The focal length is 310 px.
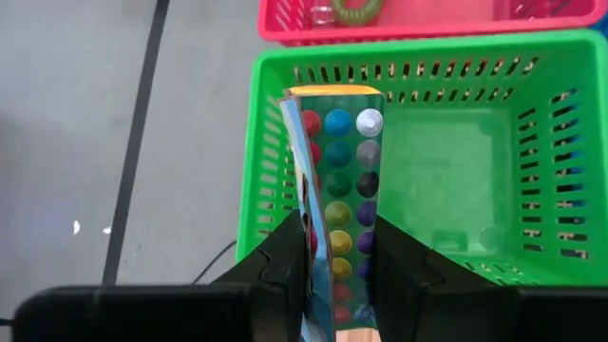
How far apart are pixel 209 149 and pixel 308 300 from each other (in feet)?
4.27

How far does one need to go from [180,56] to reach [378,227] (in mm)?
1564

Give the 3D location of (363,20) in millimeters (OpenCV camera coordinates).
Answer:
(36, -98, 195)

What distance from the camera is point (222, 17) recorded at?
1391mm

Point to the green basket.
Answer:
(532,162)

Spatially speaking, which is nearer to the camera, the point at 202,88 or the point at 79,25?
the point at 202,88

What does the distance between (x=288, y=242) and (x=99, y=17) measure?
6.591 feet

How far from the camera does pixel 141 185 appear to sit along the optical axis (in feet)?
4.48

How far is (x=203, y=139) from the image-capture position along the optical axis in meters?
1.32

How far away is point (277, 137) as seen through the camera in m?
0.17

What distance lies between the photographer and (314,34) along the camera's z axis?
15.3 cm

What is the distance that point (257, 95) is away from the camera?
15.4cm

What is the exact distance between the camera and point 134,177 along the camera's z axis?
54.30 inches

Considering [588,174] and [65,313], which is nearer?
[65,313]

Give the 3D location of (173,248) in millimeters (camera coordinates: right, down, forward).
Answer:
(-557, 312, 1283)

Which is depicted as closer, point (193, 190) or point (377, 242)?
point (377, 242)

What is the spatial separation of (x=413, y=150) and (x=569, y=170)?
7.5 cm

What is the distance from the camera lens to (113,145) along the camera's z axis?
1.43 meters
